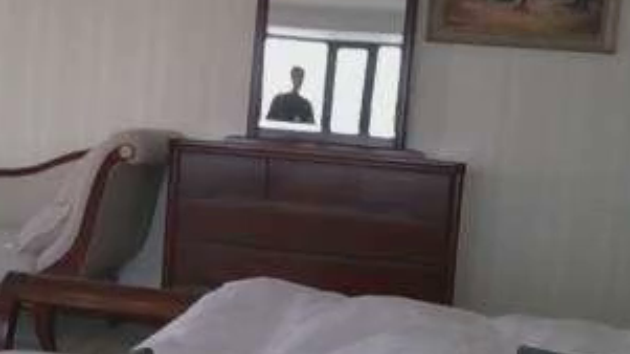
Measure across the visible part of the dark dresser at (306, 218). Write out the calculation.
Physical size ≈ 111.5 cm
Opposite edges: (168, 211), (456, 227)
Size in the image = √((456 - 168)² + (227 - 211)²) = 288 px
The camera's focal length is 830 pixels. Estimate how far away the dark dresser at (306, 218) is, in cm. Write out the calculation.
Depth = focal length · physical size / size in the image = 830 · 111.5 / 288 = 321.3 cm
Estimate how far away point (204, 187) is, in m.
3.223
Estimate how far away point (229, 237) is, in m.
3.215
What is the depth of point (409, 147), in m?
3.584
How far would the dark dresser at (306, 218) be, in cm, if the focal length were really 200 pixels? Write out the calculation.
Depth = focal length · physical size / size in the image = 200 · 111.5 / 288 = 77.4 cm
